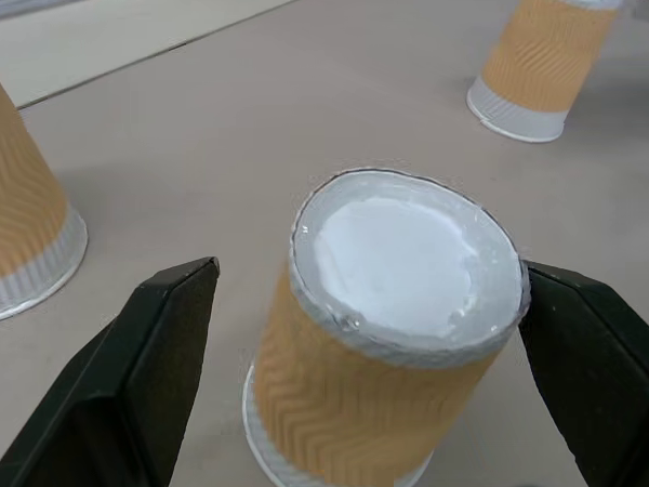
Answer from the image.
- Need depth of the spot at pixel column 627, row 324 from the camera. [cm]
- Roughly 6.7 cm.
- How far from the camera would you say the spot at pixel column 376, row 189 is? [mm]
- That's 103 mm.
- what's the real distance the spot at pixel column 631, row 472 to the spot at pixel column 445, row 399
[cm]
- Best guess: 3.1 cm.
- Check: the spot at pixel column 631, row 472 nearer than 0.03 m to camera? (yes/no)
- No.
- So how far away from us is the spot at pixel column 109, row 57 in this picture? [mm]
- It's 286 mm away.
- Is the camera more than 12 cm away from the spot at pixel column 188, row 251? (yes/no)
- Yes.
